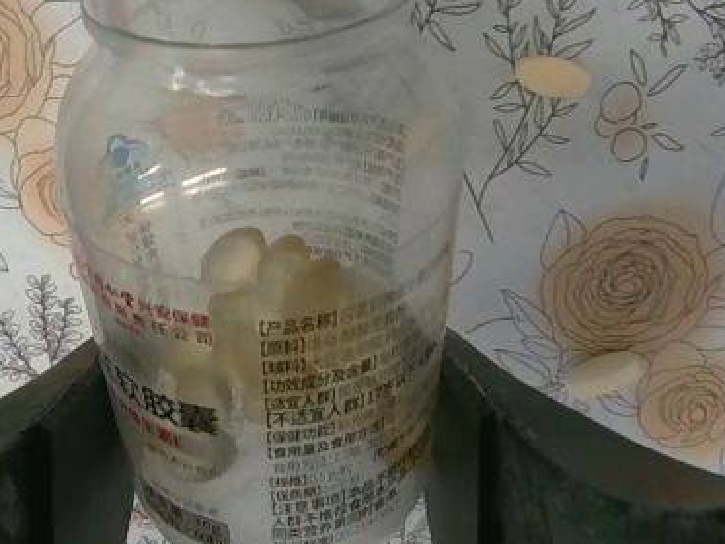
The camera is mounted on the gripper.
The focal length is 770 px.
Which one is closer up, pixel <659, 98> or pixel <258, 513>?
Pixel <258, 513>
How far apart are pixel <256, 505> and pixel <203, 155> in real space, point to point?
Approximately 4.9 cm
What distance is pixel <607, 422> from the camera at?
Approximately 21.8 cm
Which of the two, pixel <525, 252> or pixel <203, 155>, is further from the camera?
Pixel <525, 252>
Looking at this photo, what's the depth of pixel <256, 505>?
Approximately 10.0 cm
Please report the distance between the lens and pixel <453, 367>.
Approximately 11.8 cm
